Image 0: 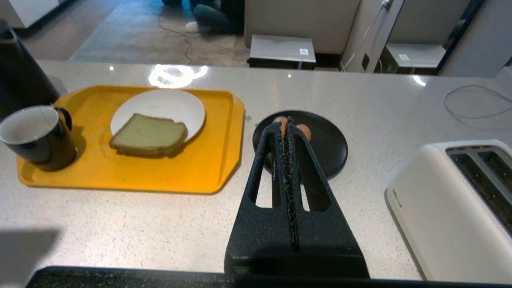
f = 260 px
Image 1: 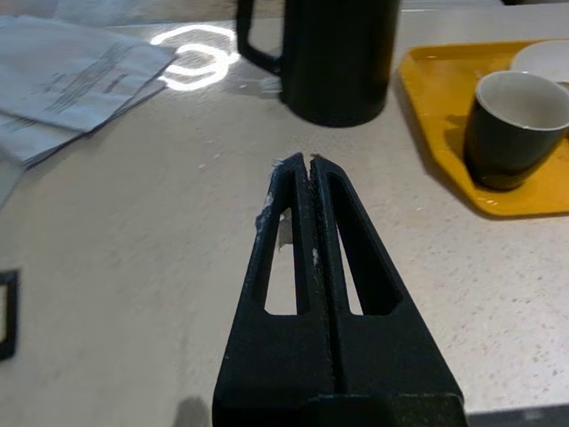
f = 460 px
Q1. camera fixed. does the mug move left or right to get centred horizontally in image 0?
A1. right

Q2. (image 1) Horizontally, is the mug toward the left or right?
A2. right

